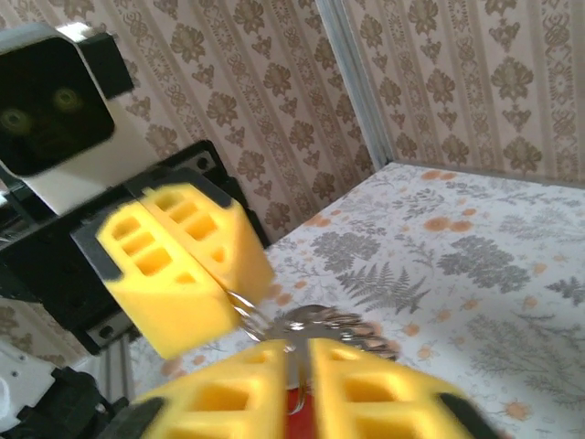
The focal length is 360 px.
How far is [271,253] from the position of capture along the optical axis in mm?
751

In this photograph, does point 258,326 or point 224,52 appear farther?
point 224,52

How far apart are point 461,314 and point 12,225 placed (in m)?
0.455

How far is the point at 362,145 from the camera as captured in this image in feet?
3.034

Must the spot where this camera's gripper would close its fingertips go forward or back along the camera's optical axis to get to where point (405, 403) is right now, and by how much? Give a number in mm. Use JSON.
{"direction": "back", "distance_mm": 30}

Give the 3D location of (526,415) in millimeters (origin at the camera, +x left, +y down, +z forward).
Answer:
(-206, 176, 315)

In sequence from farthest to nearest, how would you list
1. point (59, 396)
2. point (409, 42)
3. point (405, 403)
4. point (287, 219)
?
point (287, 219)
point (409, 42)
point (59, 396)
point (405, 403)

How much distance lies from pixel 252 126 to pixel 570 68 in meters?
0.557

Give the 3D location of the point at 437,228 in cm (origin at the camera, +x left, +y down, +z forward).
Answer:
(-23.6, 1.5, 59.0)

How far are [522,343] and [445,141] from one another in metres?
0.494

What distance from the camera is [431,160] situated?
2.707ft

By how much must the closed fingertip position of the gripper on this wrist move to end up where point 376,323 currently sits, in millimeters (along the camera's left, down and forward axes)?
(-107, 104, 384)

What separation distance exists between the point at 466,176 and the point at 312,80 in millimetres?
399

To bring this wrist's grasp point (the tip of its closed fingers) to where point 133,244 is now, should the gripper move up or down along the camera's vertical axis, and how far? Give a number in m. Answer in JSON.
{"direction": "up", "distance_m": 0.027}

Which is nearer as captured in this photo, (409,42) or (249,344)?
(249,344)

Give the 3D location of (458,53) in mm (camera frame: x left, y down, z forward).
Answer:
(-286, -290, 618)

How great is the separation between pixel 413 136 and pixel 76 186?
796 millimetres

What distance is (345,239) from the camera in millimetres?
679

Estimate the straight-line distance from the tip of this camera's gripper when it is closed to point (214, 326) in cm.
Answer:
2.9

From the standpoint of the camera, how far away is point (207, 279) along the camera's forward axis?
10.4 cm

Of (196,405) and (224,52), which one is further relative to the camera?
(224,52)

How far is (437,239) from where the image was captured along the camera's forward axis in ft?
1.863

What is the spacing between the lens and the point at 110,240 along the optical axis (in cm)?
12.1

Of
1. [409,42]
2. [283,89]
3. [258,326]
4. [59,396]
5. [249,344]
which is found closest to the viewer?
[258,326]

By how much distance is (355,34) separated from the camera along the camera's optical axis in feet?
2.611

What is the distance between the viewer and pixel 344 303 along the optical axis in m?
0.535

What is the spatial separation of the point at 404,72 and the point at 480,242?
40.9 cm
